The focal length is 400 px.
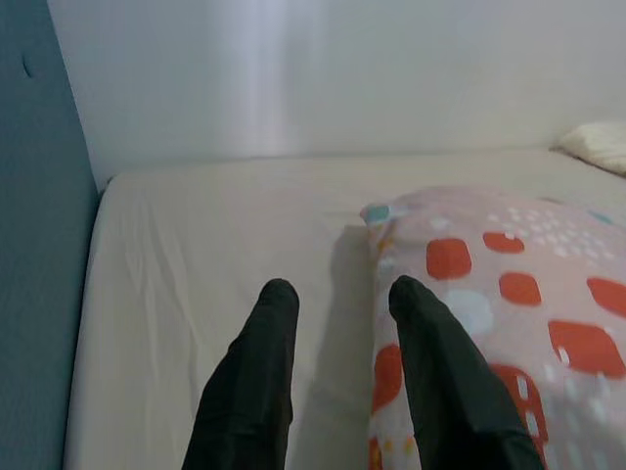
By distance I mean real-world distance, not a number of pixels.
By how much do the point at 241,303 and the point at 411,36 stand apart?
2.215 feet

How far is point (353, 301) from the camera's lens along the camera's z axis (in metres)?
0.51

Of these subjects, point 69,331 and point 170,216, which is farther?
point 170,216

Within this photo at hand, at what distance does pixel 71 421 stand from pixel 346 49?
0.78 metres

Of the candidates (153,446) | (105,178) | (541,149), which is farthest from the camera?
(541,149)

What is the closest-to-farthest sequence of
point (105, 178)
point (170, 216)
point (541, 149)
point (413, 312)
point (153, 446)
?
point (413, 312)
point (153, 446)
point (170, 216)
point (105, 178)
point (541, 149)

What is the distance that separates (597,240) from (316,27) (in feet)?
2.06

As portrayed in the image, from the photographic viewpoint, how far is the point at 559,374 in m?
0.28

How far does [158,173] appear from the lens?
76.5cm

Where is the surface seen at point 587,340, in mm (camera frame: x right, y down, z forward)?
(206, 79, 307)

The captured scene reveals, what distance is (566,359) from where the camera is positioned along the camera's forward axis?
0.29 m

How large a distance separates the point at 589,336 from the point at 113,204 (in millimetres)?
656

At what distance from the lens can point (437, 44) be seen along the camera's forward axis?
865 mm

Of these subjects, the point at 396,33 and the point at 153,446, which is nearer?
the point at 153,446

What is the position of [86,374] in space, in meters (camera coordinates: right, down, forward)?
(-0.232, 0.140, 0.409)

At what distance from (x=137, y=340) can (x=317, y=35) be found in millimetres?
657

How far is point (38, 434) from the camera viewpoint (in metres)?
0.34

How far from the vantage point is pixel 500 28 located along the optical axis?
87.1 cm

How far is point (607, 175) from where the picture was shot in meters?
0.91

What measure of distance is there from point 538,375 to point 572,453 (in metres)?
0.05

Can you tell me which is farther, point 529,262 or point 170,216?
point 170,216

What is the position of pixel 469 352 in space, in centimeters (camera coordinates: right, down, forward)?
(2.8, 2.1, 7.4)

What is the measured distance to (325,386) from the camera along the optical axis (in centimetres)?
41.1
